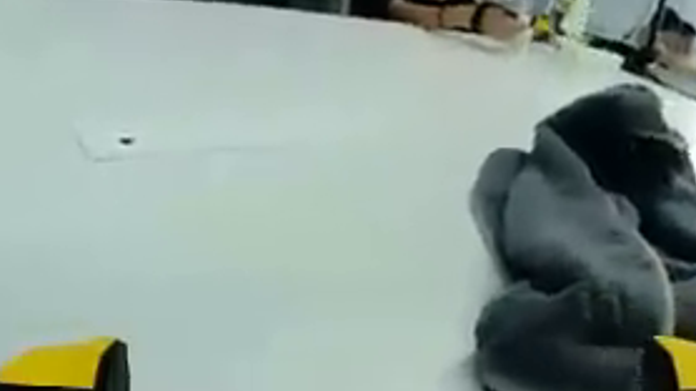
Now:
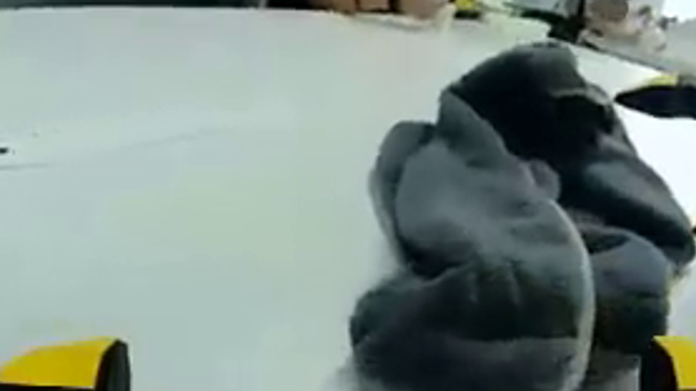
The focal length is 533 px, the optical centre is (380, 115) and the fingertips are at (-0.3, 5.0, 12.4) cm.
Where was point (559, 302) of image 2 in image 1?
[649, 322]
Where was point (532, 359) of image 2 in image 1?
[627, 366]
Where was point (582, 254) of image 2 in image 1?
[665, 282]
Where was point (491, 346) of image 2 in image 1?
[596, 353]
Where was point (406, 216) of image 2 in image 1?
[516, 236]
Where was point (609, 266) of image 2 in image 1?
[685, 294]
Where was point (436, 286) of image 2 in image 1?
[559, 300]
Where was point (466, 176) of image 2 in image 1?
[561, 203]
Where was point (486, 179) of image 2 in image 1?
[578, 207]
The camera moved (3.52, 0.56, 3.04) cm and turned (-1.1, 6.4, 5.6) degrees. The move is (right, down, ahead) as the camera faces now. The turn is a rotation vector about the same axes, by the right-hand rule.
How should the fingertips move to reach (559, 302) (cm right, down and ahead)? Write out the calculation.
Match in image 1: (649, 322)
Lens distortion: too large to triangulate
Depth by eye ≈ 16.9 cm
Right of the camera ≈ 6.2 cm
Down from the camera ≈ 6.4 cm
Offset = (right, down, depth) - fingertips = (6.2, 6.4, 16.9) - (-0.3, 5.0, 12.4) = (6.5, 1.4, 4.5) cm
If I closed now, would that point be between the fingertips? no
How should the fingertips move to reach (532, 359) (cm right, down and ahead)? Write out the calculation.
Match in image 1: (627, 366)
Lens distortion: too large to triangulate
Depth by eye ≈ 15.5 cm
Right of the camera ≈ 4.9 cm
Down from the camera ≈ 7.9 cm
Offset = (right, down, depth) - fingertips = (4.9, 7.9, 15.5) - (-0.3, 5.0, 12.4) = (5.2, 2.9, 3.1) cm
If I closed now, would that point be between the fingertips? no
